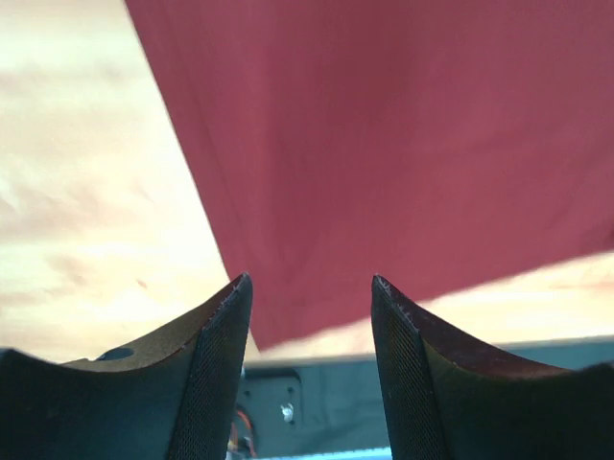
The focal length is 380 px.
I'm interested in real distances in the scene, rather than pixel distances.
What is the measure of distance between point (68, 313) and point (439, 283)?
0.323 metres

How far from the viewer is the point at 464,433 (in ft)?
0.199

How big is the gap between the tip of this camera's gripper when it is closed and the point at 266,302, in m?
0.187

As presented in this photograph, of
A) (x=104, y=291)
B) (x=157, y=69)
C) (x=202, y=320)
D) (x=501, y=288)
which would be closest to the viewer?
(x=202, y=320)

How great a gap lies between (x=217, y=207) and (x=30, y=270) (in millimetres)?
162

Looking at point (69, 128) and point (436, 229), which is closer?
point (69, 128)

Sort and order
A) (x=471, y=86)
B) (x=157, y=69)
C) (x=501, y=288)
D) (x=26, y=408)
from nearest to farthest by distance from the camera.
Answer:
(x=26, y=408) < (x=157, y=69) < (x=471, y=86) < (x=501, y=288)

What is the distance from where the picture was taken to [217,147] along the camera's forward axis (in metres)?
0.278

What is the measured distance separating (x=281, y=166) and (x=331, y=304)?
0.427ft

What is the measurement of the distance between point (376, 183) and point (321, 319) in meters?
0.131

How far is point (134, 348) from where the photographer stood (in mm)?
76

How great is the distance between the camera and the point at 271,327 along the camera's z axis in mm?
337

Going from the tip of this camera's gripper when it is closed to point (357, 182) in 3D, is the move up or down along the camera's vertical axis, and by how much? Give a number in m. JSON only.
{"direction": "up", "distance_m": 0.060}

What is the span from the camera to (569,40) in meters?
0.274

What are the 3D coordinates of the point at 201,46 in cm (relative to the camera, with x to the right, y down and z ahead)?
(-7.6, -12.8, 25.4)

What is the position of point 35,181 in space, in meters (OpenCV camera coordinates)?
(-0.207, -0.038, 0.275)

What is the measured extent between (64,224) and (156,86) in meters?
0.131

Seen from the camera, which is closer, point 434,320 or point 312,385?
point 434,320

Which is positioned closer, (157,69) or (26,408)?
(26,408)

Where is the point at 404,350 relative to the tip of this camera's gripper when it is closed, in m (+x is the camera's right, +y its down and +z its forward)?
(0.024, 0.009, -0.056)

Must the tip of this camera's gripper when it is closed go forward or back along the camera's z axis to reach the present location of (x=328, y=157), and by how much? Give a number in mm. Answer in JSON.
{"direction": "forward", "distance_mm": 139}

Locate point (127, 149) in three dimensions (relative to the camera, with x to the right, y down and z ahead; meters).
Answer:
(-0.137, -0.061, 0.273)

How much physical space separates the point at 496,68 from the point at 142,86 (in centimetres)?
25.7

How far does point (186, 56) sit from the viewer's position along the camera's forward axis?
0.255m

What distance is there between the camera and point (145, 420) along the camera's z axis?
57 millimetres

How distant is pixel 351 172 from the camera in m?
0.294

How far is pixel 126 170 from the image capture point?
0.278 meters
